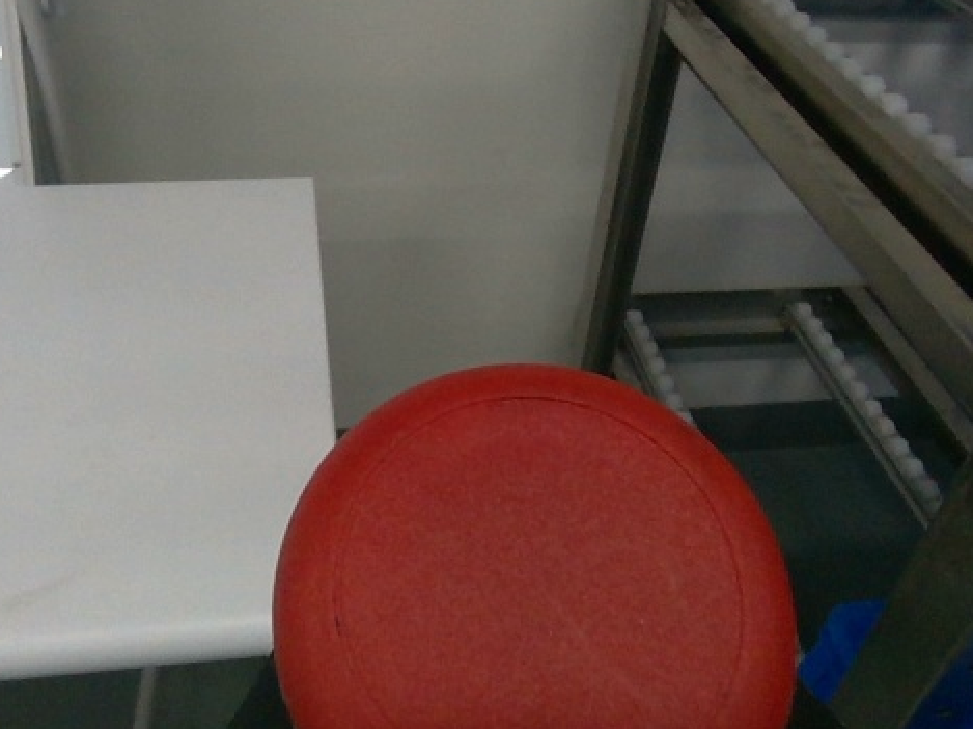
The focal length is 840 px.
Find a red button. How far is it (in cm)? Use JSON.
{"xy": [536, 638], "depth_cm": 6.0}
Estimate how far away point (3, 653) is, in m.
0.378
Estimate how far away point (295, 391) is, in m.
0.532
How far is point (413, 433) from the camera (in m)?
0.065
